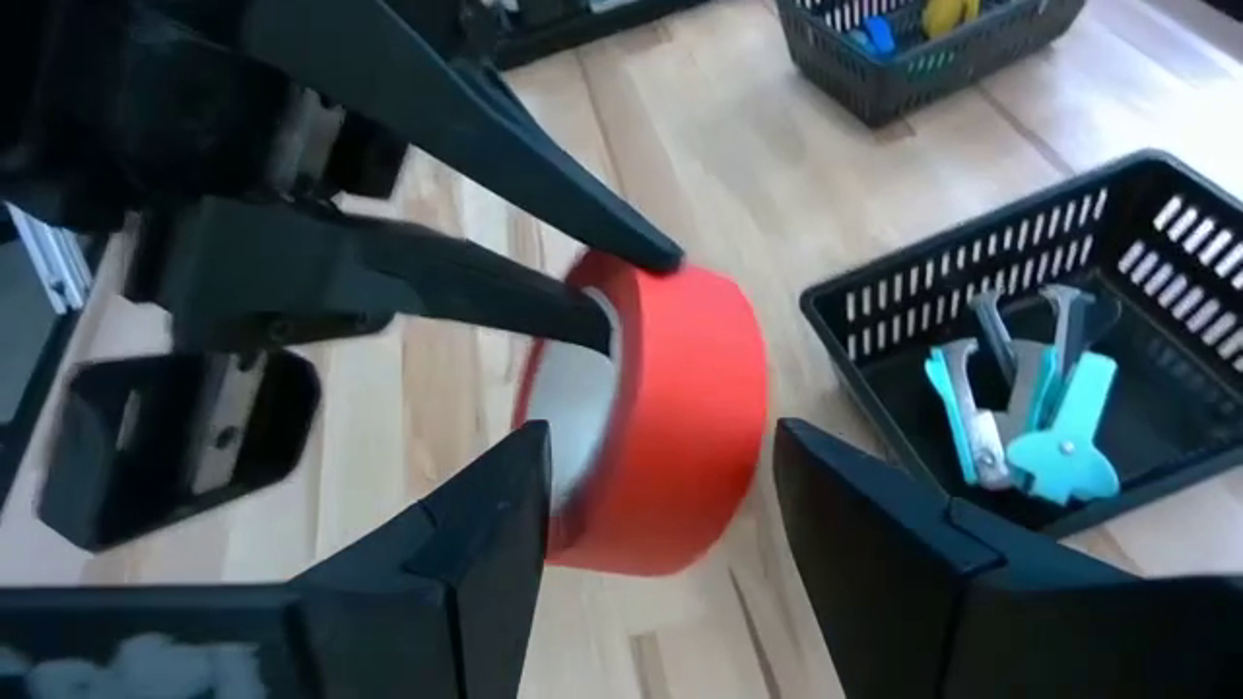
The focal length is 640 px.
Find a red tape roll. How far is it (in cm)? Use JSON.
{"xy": [661, 420], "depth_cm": 9.8}
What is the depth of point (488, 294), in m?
0.11
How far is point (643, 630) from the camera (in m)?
0.24
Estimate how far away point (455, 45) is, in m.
0.13
